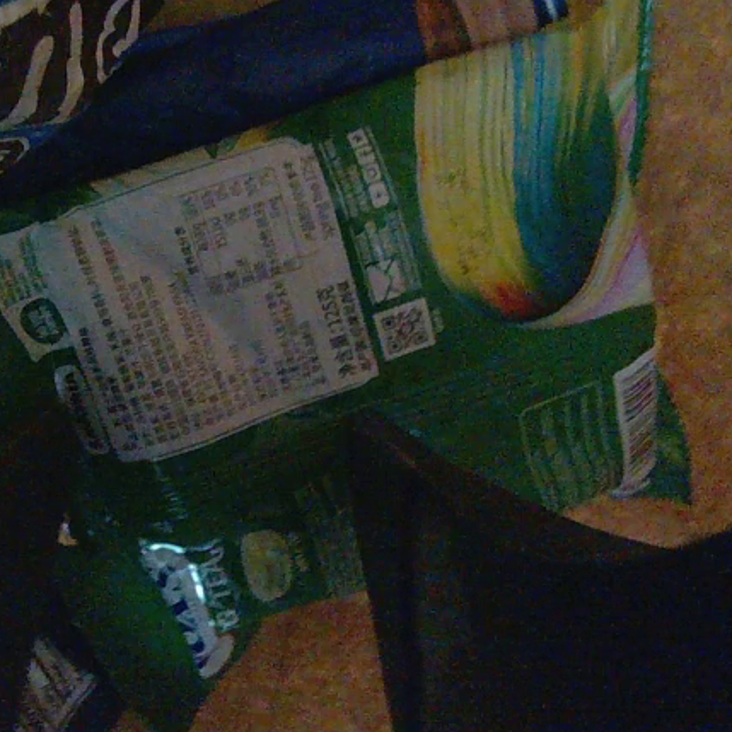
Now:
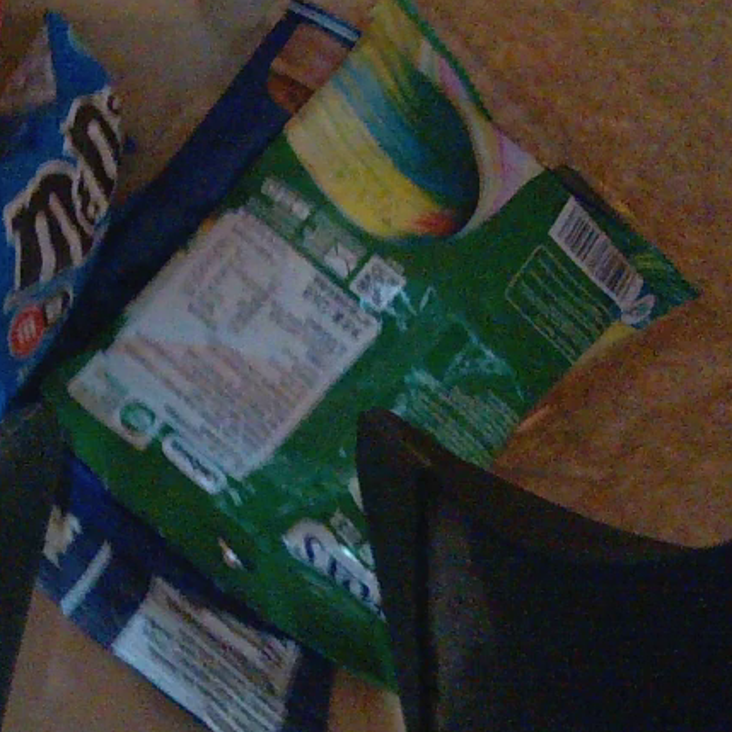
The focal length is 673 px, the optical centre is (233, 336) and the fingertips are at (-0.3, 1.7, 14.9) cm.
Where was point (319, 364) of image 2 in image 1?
[285, 382]
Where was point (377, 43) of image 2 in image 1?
[590, 35]
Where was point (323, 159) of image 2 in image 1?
[441, 146]
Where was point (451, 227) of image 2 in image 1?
[522, 313]
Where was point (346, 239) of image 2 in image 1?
[407, 262]
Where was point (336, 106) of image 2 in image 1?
[497, 89]
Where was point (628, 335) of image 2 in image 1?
[602, 500]
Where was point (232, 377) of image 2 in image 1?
[180, 341]
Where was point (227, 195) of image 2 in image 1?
[299, 114]
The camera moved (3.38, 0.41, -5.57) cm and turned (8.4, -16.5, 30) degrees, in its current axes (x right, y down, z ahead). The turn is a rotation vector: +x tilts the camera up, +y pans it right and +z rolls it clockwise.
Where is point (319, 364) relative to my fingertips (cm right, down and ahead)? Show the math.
Match in image 1: (285, 382)
Lens distortion: small
Without the rotation = (285, 382) rotated by (-8.4, 16.5, -30) degrees = (529, 397)
Disparity in x = 529 - 319 = 210 px
Pixels from centre = 529 - 233 = 296 px
Depth = (focal length * move right - pixels from centre * move ahead) / disparity = (673 * 3.38 - 296 * (-5.57)) / 210 = (2274.74 - (-1648.72)) / 210 = 3923.46 / 210 = 18.7 cm
Right of the camera = (x - centre x) * depth / focal length = (319 - 233) * 18.7 / 673 = 2.4 cm
Down from the camera = (y - centre y) * depth / focal length = (364 - 336) * 18.7 / 673 = 0.8 cm
From the fingertips = (right, down, depth) - fingertips = (2.4, 0.8, 18.7) - (-0.3, 1.7, 14.9) = (2.7, -0.9, 3.8) cm
Would the fingertips close on that exact spot? no
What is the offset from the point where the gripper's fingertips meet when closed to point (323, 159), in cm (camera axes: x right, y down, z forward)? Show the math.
Match in image 1: (441, 146)
Lens distortion: small
Without the rotation = (441, 146) rotated by (-8.4, 16.5, -30) degrees = (542, 95)
Disparity in x = 542 - 323 = 219 px
Pixels from centre = 542 - 233 = 309 px
Depth = (focal length * move right - pixels from centre * move ahead) / disparity = (673 * 3.38 - 309 * (-5.57)) / 219 = (2274.74 - (-1721.13)) / 219 = 3995.87 / 219 = 18.2 cm
Right of the camera = (x - centre x) * depth / focal length = (323 - 233) * 18.2 / 673 = 2.4 cm
Down from the camera = (y - centre y) * depth / focal length = (159 - 336) * 18.2 / 673 = -4.8 cm
From the fingertips = (right, down, depth) - fingertips = (2.4, -4.8, 18.2) - (-0.3, 1.7, 14.9) = (2.7, -6.5, 3.3) cm
Would the fingertips close on that exact spot? no
